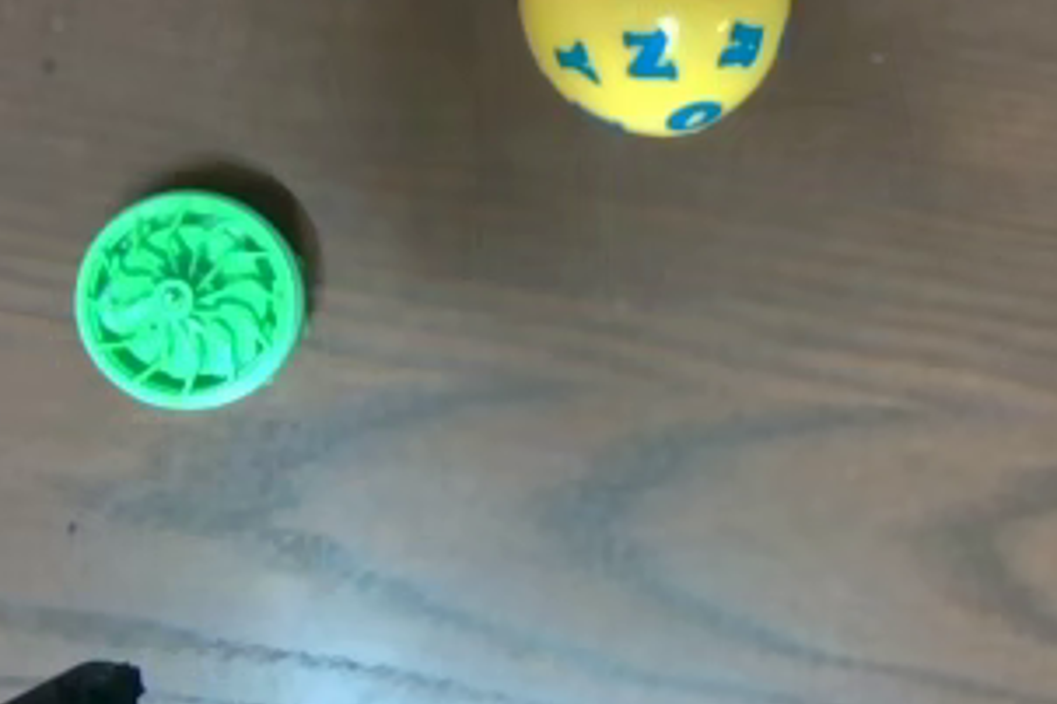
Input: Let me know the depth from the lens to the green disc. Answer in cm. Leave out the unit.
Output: 26.6
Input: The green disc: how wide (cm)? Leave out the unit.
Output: 5.2
